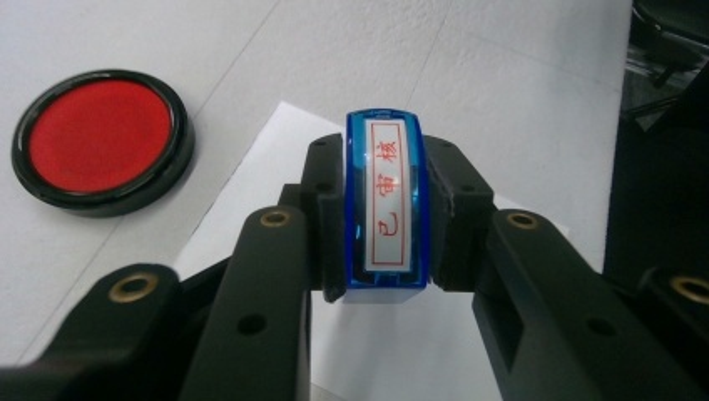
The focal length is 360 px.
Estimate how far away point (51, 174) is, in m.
0.144
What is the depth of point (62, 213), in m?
0.151
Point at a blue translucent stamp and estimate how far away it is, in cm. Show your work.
Location: (387, 177)
Endpoints: (387, 109), (387, 286)
Span in pixels = 286 − 109 = 177 px
Real span ≈ 5.1 cm
Distance from the camera = focal length × real span / span in pixels = 360 × 5.1 / 177 = 10.4 cm
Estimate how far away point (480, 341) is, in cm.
14.4
